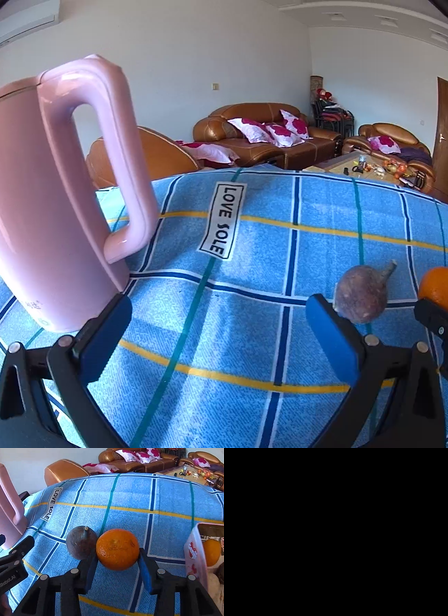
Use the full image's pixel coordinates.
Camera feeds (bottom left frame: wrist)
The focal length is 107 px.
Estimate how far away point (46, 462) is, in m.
1.440
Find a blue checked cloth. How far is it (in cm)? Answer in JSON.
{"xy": [168, 493], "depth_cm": 17.5}
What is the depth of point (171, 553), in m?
0.140
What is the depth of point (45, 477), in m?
1.210
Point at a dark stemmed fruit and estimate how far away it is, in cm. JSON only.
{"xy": [81, 542], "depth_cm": 13.1}
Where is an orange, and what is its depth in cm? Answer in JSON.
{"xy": [117, 549], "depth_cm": 9.6}
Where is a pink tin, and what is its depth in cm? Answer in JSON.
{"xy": [195, 554], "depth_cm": 9.9}
